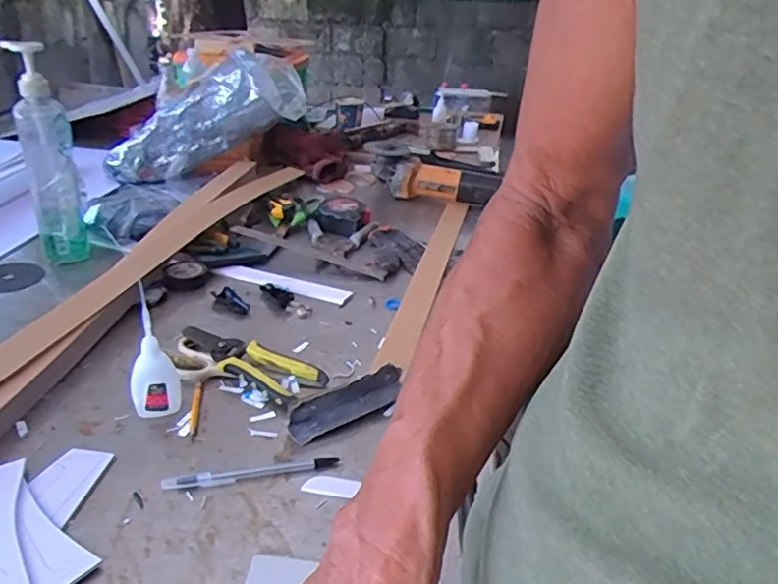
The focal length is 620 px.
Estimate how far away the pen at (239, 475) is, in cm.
52.8
